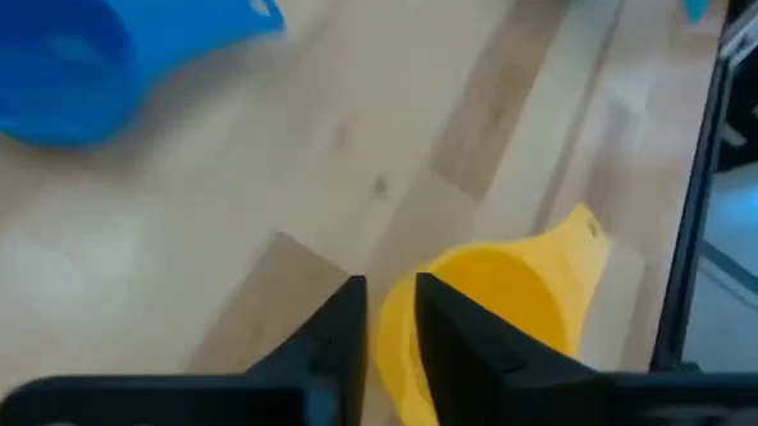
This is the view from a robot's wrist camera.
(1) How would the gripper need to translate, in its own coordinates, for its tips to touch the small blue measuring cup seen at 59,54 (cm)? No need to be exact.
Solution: 13cm left, 6cm up, 9cm forward.
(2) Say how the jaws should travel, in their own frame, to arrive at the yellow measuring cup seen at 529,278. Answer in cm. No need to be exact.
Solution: 7cm right, 3cm down, 6cm forward.
